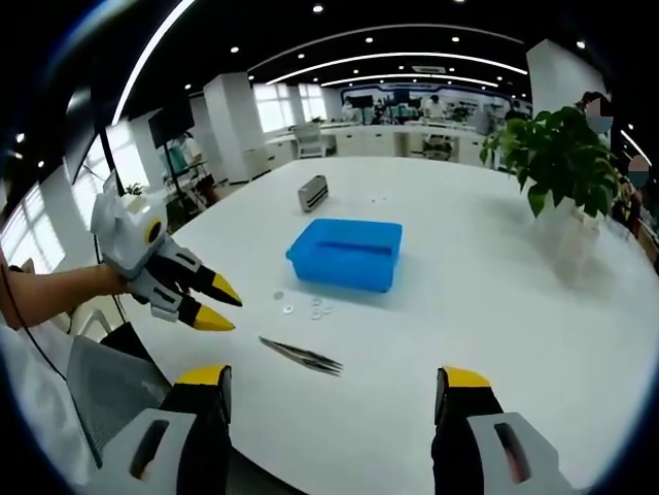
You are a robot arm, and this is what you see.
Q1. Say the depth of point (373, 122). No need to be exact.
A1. Looking through the camera, point (373, 122) is about 473 cm away.

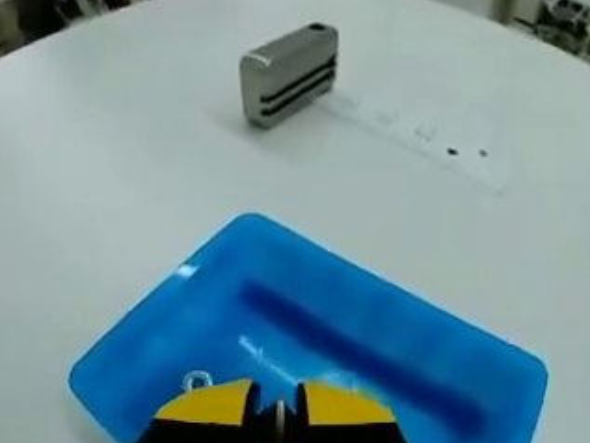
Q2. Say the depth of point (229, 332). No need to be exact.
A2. Looking through the camera, point (229, 332) is about 20 cm away.

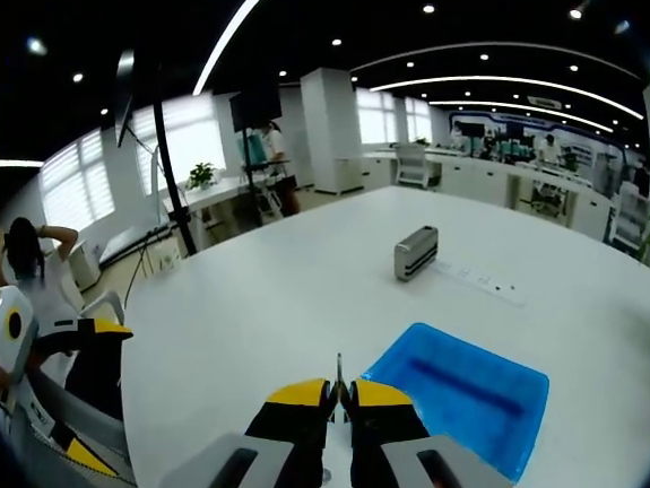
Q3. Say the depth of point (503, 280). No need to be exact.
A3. Looking through the camera, point (503, 280) is about 34 cm away.

